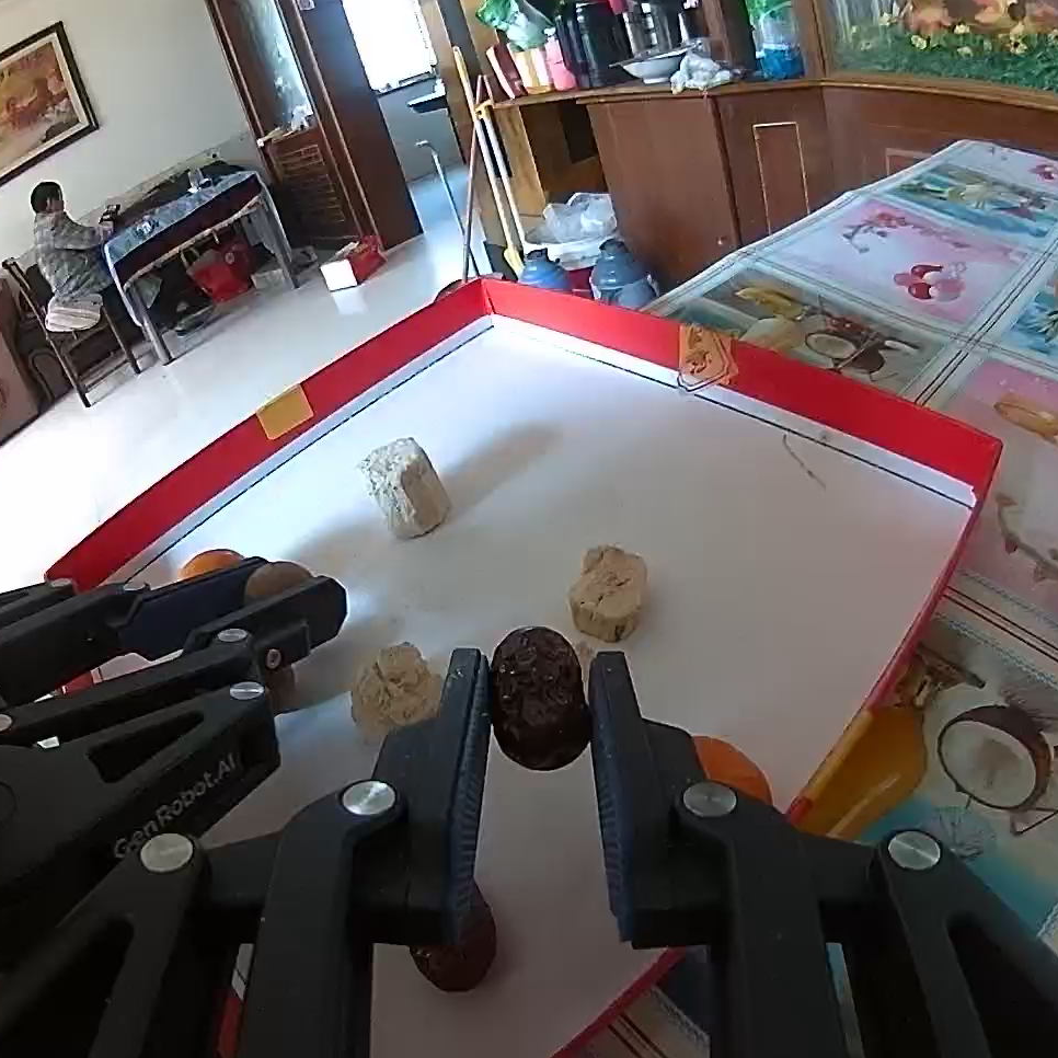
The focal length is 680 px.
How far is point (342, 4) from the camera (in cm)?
270.4
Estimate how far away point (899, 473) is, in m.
0.203
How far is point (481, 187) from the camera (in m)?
2.125
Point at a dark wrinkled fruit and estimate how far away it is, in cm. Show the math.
Position in the image: (542, 720)
Opposite edges: (541, 628), (541, 769)
Size in the image = 769 − 628 = 141 px
True size ≈ 2.5 cm
Distance from the camera = focal length × true size ÷ size in the image = 680 × 2.5 ÷ 141 = 12.1 cm
